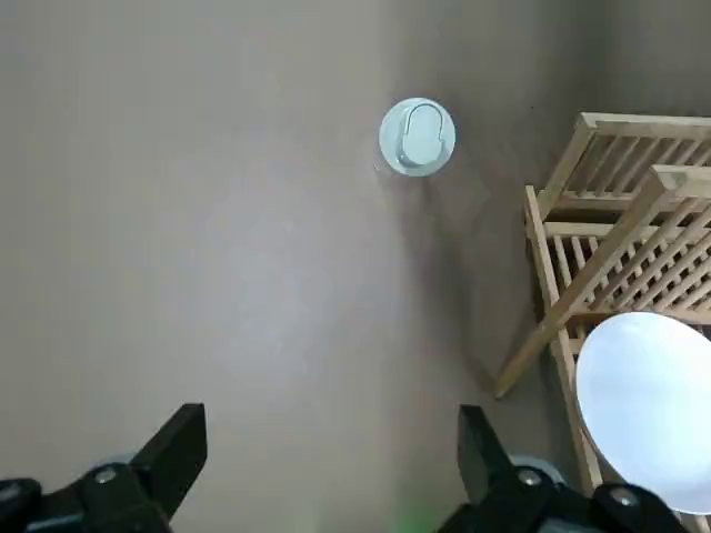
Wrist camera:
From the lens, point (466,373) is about 618mm away.
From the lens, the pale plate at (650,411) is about 427mm away.
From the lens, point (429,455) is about 644mm away.
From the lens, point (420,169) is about 332mm away.
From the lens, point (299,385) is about 620mm away.
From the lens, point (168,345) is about 605mm away.
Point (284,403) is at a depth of 624mm.
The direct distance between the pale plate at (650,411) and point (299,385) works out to 423mm.
